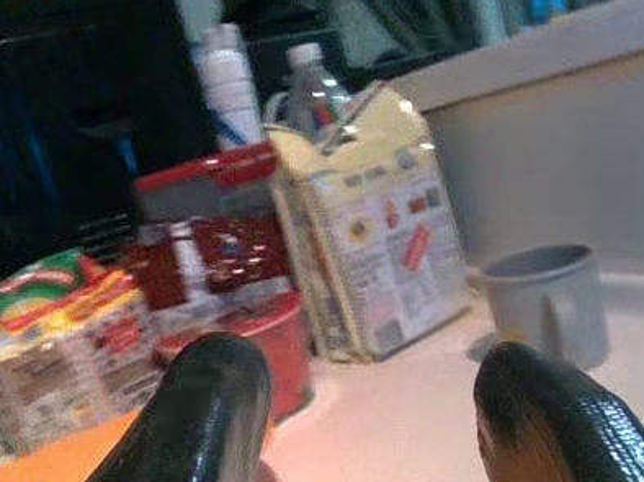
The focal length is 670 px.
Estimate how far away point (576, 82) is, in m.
0.50
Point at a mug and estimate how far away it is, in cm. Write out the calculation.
Pixel: (543, 303)
Edge pixels: (496, 329), (604, 296)
Apparent size = sqrt((604 - 496)^2 + (329 - 296)^2) = 113 px
True size: about 7.6 cm
Distance from the camera = focal length * true size / apparent size = 670 * 7.6 / 113 = 45.1 cm
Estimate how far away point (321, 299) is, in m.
0.60
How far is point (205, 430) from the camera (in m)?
0.07
